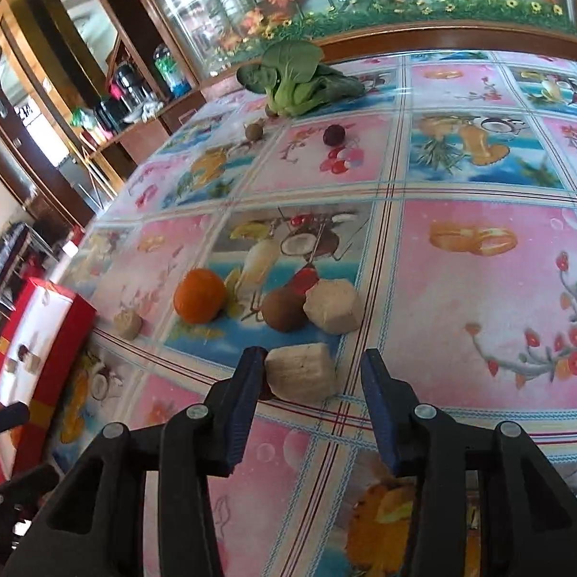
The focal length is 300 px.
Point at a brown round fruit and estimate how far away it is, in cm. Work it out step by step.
Pixel: (284, 315)
Edges: (281, 287), (286, 332)
Apparent size = √((286 − 281)² + (332 − 287)²) = 45 px
Physical size ≈ 2.2 cm
Distance from the camera = focal length × physical size ÷ apparent size = 300 × 2.2 ÷ 45 = 14.7 cm
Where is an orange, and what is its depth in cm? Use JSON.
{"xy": [201, 293], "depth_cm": 15.7}
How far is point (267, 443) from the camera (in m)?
0.12
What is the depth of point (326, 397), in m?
0.12
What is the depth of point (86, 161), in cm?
143.4
